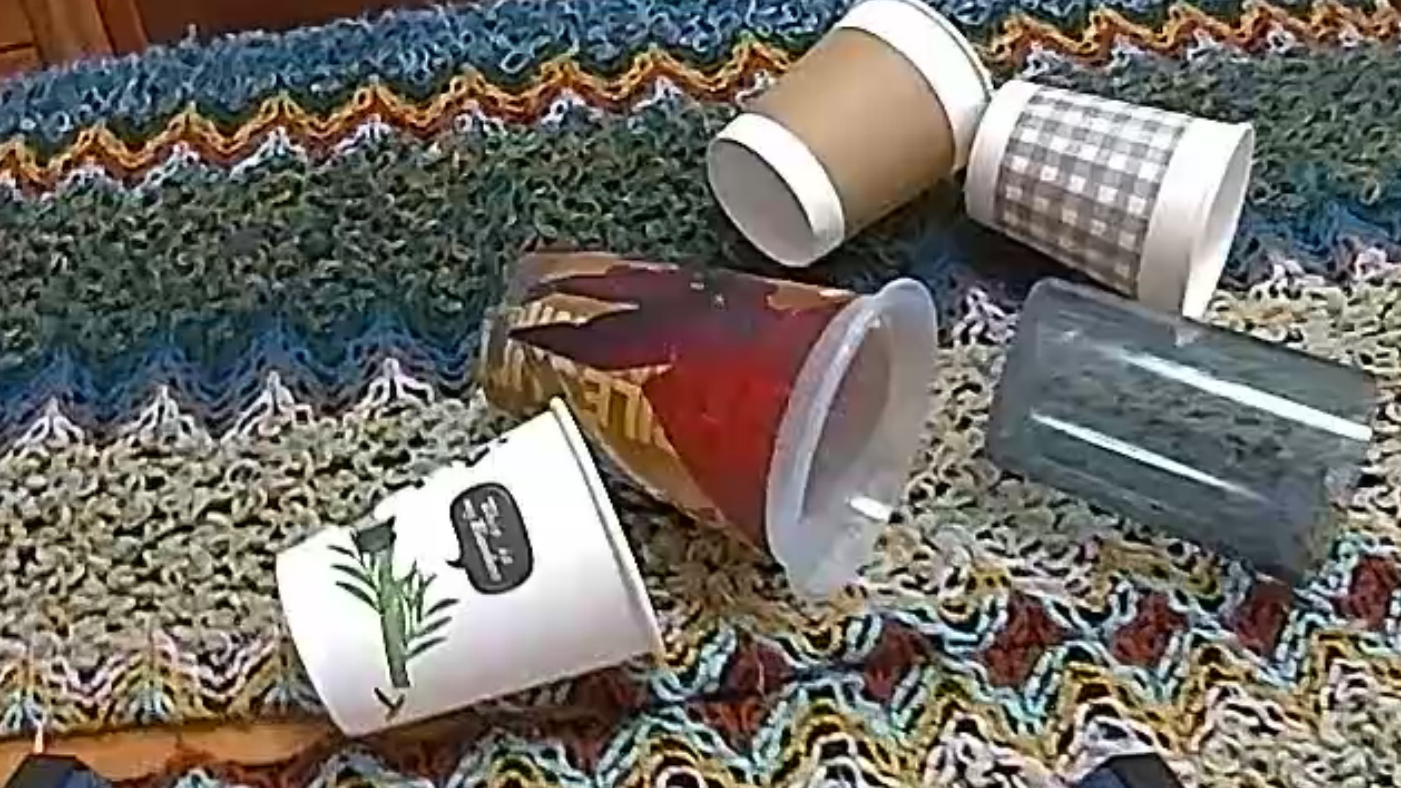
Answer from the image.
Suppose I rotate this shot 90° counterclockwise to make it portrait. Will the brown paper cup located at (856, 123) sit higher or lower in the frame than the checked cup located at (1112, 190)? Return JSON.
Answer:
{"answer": "lower"}
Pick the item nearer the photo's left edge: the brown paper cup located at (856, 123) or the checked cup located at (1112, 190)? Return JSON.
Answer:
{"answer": "the brown paper cup"}
